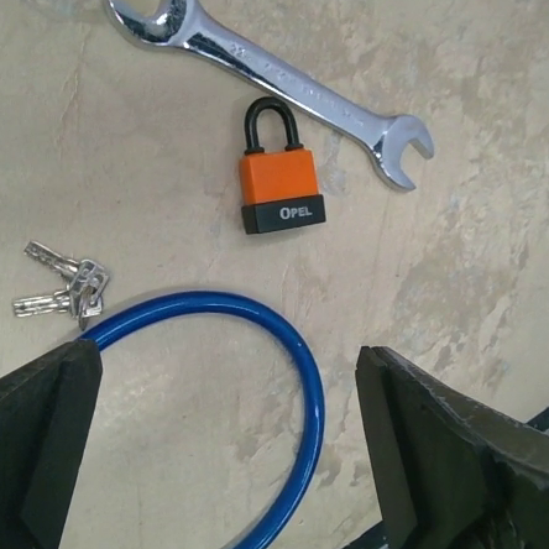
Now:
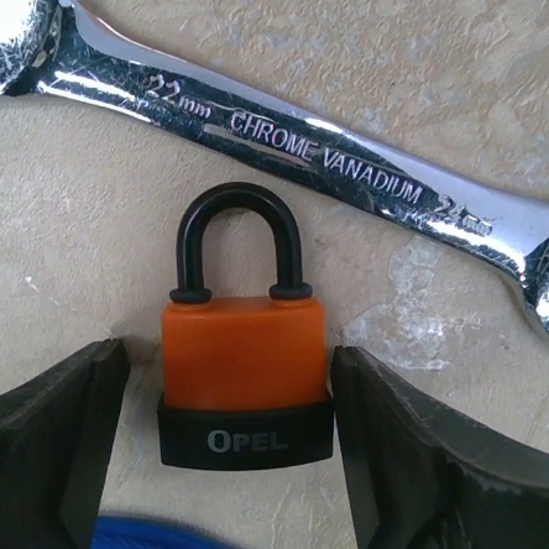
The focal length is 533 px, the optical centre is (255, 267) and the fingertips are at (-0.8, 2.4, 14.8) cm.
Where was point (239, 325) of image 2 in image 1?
[280, 158]
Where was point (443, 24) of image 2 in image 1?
[334, 37]
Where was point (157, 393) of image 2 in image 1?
[234, 204]
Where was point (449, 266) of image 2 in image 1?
[345, 145]
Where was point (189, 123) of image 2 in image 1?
[248, 67]
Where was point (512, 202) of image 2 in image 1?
[367, 114]
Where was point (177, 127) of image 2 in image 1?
[243, 69]
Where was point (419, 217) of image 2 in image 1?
[335, 119]
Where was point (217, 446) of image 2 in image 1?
[284, 216]
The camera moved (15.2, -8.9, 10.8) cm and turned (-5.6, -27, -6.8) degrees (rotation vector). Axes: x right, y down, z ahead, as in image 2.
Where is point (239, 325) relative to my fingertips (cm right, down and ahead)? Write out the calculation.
Match in image 1: (280, 158)
Lens distortion: small
With the camera's turn undone = (280, 158) rotated by (5.6, 27, 6.8) degrees = (583, 101)
Shift in x = 583 − 239 = 344 px
Pixels from centre = 583 − 255 = 328 px
Depth = (focal length × move right − pixels from centre × move ahead) / shift = (533 × 15.2 − 328 × 10.8) / 344 = (8101.6 − 3542.4) / 344 = 4559.2 / 344 = 13.3 cm
Right of the camera = (x − centre x) × depth / focal length = (239 − 255) × 13.3 / 533 = -0.4 cm
Down from the camera = (y − centre y) × depth / focal length = (325 − 267) × 13.3 / 533 = 1.4 cm
From the fingertips = (right, down, depth) − fingertips = (-0.4, 1.4, 13.3) − (-0.8, 2.4, 14.8) = (0.4, -1.0, -1.5) cm
Between the fingers? maybe
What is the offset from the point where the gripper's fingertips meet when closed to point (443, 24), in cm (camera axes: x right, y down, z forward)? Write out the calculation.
Match in image 1: (334, 37)
Lens distortion: small
With the camera's turn undone = (334, 37) rotated by (5.6, 27, 6.8) degrees = (691, -61)
Shift in x = 691 − 443 = 248 px
Pixels from centre = 691 − 255 = 436 px
Depth = (focal length × move right − pixels from centre × move ahead) / shift = (533 × 15.2 − 436 × 10.8) / 248 = (8101.6 − 4708.8) / 248 = 3392.8 / 248 = 13.7 cm
Right of the camera = (x − centre x) × depth / focal length = (443 − 255) × 13.7 / 533 = 4.8 cm
Down from the camera = (y − centre y) × depth / focal length = (24 − 267) × 13.7 / 533 = -6.2 cm
From the fingertips = (right, down, depth) − fingertips = (4.8, -6.2, 13.7) − (-0.8, 2.4, 14.8) = (5.6, -8.6, -1.1) cm
Between the fingers? no
